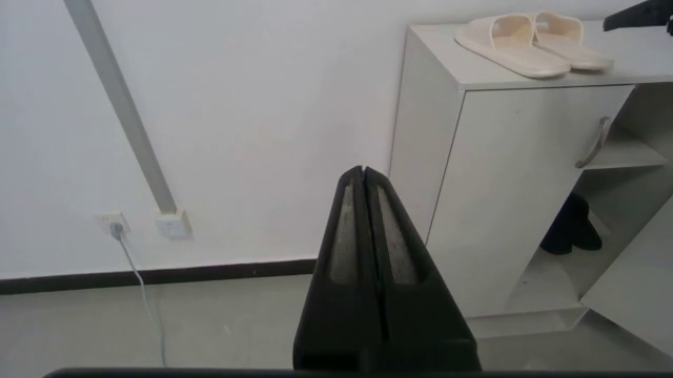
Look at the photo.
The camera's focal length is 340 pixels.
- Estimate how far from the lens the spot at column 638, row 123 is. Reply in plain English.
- The camera sees the spot at column 638, row 123 at a depth of 32.1 inches.
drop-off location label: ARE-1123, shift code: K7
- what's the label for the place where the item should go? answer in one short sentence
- the drop-off location label is ARE-1123.
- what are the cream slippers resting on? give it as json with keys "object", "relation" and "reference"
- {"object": "cream slippers", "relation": "on", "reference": "white cabinet"}
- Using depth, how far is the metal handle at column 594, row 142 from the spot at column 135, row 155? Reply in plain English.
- From the metal handle at column 594, row 142 to the spot at column 135, row 155 it is 37.5 inches.
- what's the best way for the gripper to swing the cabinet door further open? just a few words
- pull gently on its handle
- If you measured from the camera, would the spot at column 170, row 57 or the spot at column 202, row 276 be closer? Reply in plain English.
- For the spot at column 170, row 57 versus the spot at column 202, row 276, closer to the camera is the spot at column 170, row 57.
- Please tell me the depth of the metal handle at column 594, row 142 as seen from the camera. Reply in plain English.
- The depth of the metal handle at column 594, row 142 is 22.6 inches.
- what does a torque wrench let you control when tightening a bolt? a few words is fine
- how much torque is applied
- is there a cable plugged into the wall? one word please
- yes
